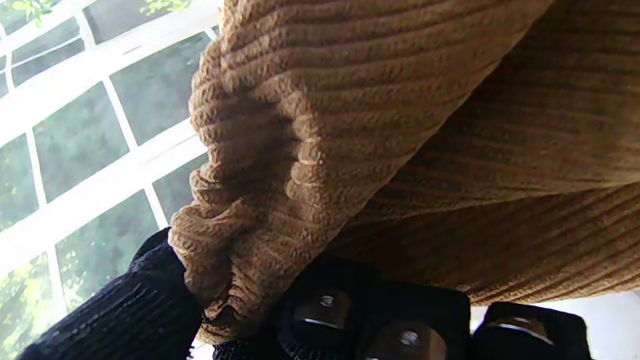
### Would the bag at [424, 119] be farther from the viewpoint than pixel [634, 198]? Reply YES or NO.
NO

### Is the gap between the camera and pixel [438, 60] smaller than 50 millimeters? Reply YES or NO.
NO

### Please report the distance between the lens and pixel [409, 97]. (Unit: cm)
The depth is 9.5 centimeters.

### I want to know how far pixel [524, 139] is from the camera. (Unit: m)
0.116 meters, roughly.

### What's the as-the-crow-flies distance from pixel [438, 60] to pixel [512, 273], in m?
Around 0.080 meters, point to point.

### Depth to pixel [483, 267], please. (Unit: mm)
I'd estimate 137 millimeters.

